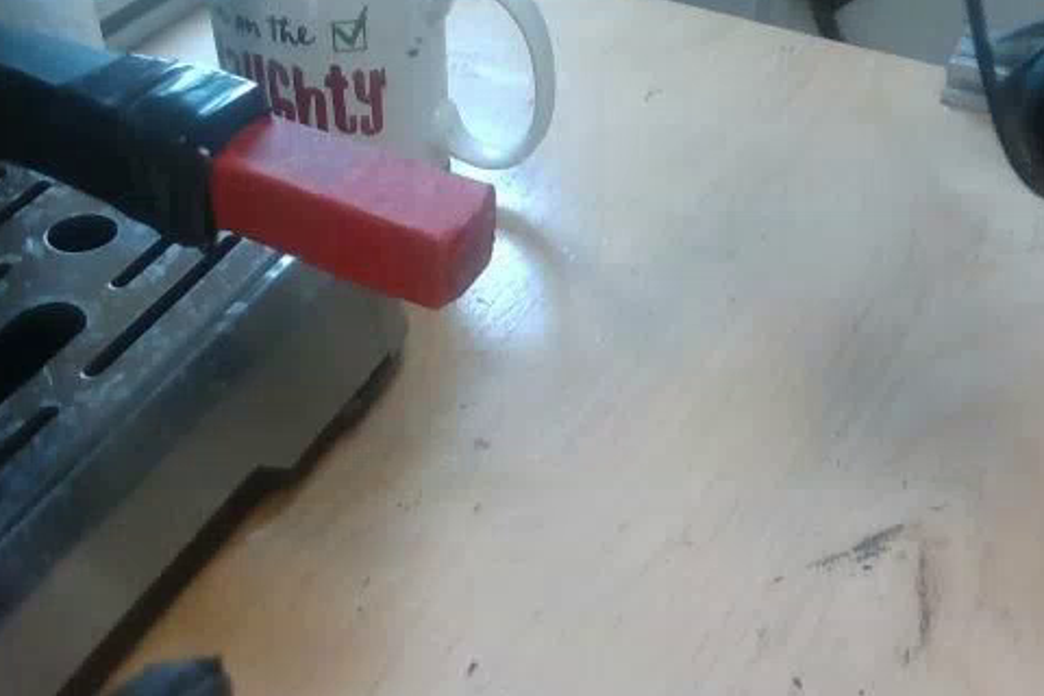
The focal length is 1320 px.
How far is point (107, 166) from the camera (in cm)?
24.6
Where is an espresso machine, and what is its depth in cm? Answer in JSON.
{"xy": [105, 425], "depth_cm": 32.2}
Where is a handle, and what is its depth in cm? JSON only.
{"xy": [72, 109], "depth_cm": 24.3}
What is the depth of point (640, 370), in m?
0.439
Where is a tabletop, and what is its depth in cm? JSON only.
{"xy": [825, 536], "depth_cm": 38.9}
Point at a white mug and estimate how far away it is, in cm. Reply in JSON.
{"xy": [322, 1], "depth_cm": 43.5}
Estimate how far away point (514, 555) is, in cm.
37.4
